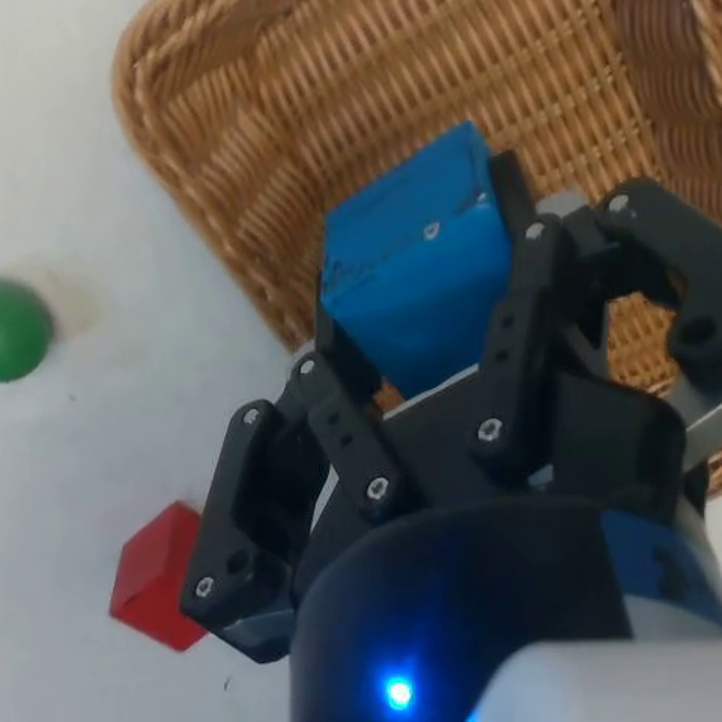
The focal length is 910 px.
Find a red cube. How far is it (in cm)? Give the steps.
Location: (154, 564)
Edges: (153, 520), (158, 639)
Size in pixels = √((158 − 153)² + (639 − 520)²) = 119 px
Physical size ≈ 6.2 cm
Distance = focal length × physical size / size in pixels = 910 × 6.2 / 119 = 47.4 cm
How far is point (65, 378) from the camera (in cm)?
44.9
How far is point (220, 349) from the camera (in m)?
0.438
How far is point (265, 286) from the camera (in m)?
0.345
